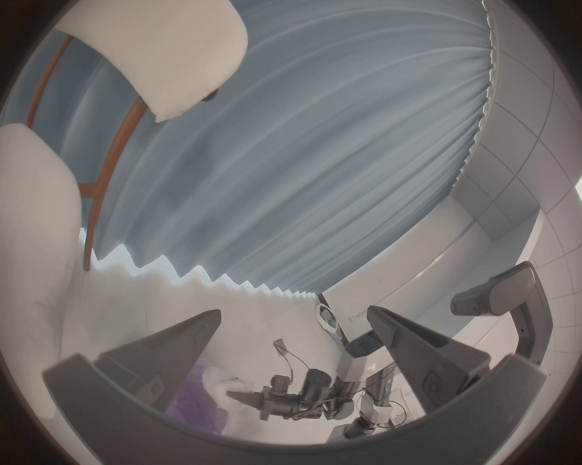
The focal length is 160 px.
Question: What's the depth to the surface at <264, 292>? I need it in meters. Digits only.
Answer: 1.213

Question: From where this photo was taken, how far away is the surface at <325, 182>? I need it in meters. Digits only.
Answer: 0.652

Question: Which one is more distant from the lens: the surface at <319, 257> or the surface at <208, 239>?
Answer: surface at <319, 257>

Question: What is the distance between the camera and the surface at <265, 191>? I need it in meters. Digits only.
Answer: 0.515

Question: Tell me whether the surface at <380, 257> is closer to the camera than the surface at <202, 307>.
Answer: No

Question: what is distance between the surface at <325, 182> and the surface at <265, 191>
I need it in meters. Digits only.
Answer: 0.282

